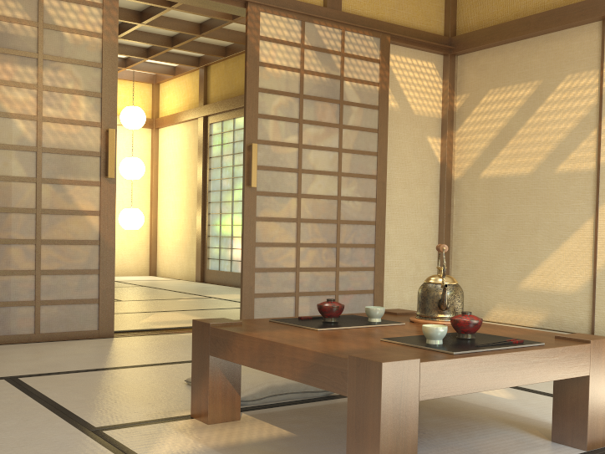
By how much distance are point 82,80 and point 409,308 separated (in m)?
3.24

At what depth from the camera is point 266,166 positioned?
5258 mm

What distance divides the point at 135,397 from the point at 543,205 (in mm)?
3845

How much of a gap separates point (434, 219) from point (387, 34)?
5.23ft

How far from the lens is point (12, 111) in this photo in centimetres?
424

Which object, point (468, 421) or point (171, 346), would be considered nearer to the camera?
point (468, 421)

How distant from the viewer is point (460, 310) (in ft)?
9.03

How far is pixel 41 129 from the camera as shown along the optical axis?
433 centimetres

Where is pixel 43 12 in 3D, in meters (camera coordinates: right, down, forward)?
(-1.51, -1.25, 4.35)

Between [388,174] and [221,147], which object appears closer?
[388,174]

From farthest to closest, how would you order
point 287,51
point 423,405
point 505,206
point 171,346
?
point 505,206, point 287,51, point 171,346, point 423,405

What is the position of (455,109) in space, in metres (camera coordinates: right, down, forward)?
(1.30, -1.01, 6.43)

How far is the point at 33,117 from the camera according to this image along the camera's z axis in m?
4.30

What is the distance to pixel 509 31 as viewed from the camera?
589cm

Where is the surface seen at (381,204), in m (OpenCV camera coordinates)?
(0.62, -0.18, 5.89)

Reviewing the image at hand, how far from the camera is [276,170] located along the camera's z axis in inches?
209

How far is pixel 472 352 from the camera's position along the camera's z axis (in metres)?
2.07

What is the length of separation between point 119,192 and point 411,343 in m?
9.29

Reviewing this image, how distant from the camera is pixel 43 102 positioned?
434 centimetres

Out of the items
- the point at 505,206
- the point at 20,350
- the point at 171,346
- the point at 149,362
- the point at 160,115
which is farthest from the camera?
the point at 160,115

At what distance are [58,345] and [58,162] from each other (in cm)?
109

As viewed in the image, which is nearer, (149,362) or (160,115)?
(149,362)

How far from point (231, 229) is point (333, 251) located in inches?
156
